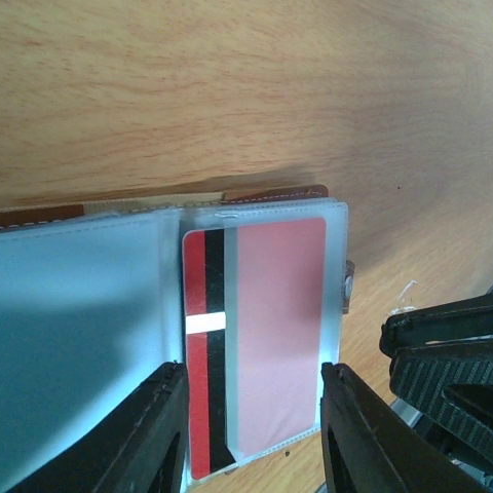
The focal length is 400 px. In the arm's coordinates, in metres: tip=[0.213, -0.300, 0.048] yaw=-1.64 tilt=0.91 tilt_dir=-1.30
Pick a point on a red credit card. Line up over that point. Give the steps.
Red credit card: at (261, 333)
Spot straight below the gripper: (178, 351)
Offset right in the picture: about 0.029 m
Offset up in the picture: about -0.002 m
Picture right, in the arm's axes = (cos(yaw), sin(yaw)) = (cos(-1.64), sin(-1.64)) = (-0.069, -0.998)
Picture up, in the arm's axes = (-sin(yaw), cos(yaw)) = (0.998, -0.069)
Move = offset right * picture right + offset up * picture up = 0.029 * (-0.069, -0.998) + (-0.002) * (0.998, -0.069) = (-0.004, -0.029) m
Target = tip + move = (0.213, -0.300) + (-0.004, -0.029) = (0.209, -0.329) m
Length of the move = sqrt((-0.004)^2 + (-0.029)^2) = 0.029 m
Lined up before the move (within 0.02 m)? 0.029 >= 0.02, so no
